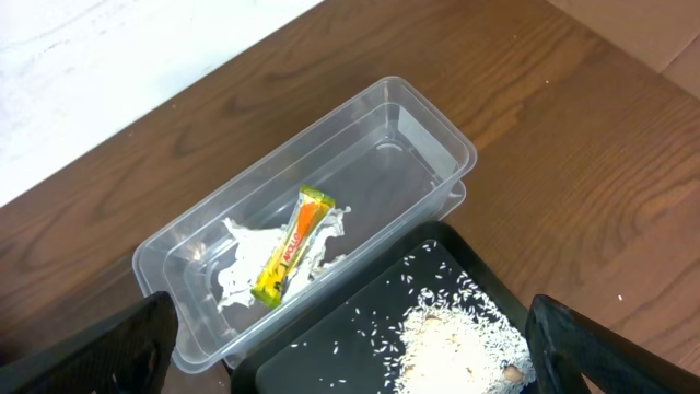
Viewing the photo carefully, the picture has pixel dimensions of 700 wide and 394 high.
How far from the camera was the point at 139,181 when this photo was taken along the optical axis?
18.97 inches

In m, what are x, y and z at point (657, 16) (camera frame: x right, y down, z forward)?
(0.403, -0.232, 0.457)

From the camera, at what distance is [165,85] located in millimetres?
515

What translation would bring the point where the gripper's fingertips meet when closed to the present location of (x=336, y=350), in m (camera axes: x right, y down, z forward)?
(-0.011, 0.126, 0.274)

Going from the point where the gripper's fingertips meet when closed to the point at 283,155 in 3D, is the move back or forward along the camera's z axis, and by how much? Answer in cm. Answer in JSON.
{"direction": "forward", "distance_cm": 26.9}

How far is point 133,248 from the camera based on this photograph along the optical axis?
1.457 ft

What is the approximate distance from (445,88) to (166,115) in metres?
0.40

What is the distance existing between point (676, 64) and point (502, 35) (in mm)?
215

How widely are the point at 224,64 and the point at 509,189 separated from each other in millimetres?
446

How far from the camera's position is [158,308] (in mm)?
87

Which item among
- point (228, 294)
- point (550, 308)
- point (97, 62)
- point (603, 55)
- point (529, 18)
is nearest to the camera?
point (550, 308)

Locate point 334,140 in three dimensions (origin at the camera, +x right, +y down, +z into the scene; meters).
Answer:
(-0.015, -0.061, 0.395)

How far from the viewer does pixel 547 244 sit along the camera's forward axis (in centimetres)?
38.8

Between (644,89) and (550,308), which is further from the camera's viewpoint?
(644,89)

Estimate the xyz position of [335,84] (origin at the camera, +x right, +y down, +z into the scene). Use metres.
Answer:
(-0.017, -0.158, 0.506)

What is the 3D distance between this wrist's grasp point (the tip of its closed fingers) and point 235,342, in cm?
23.8

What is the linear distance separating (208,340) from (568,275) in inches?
14.81

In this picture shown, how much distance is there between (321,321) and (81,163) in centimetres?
41.5

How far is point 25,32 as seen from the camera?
372 mm

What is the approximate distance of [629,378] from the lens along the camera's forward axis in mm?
61

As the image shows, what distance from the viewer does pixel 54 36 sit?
38.9 centimetres

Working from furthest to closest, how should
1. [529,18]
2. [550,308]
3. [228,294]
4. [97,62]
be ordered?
[529,18] → [97,62] → [228,294] → [550,308]

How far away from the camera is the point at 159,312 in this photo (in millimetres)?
87

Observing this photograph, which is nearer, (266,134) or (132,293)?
(132,293)

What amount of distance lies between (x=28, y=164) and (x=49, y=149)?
3.4cm

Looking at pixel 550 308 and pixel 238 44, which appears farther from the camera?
pixel 238 44

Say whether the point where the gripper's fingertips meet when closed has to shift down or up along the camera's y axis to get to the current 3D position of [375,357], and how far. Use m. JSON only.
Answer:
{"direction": "down", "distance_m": 0.129}
